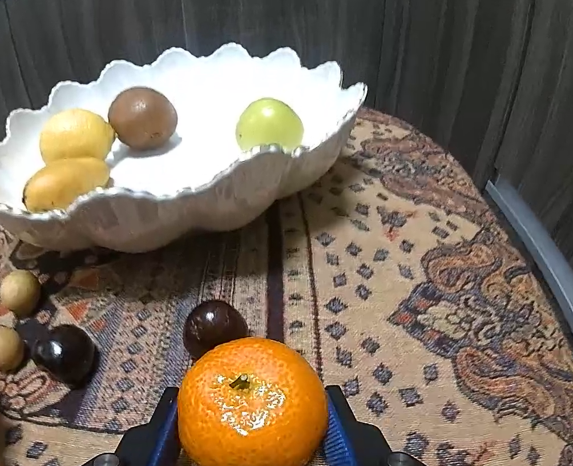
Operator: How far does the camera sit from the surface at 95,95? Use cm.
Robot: 30.3 centimeters.
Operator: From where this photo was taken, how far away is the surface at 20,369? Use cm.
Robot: 13.0 centimeters.
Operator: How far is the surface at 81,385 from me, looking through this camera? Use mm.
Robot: 128 millimeters.
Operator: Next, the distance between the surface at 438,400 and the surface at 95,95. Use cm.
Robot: 37.6 centimeters.
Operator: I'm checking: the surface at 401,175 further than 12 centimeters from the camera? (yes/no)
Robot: Yes.
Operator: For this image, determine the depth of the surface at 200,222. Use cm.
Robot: 16.1 centimeters.
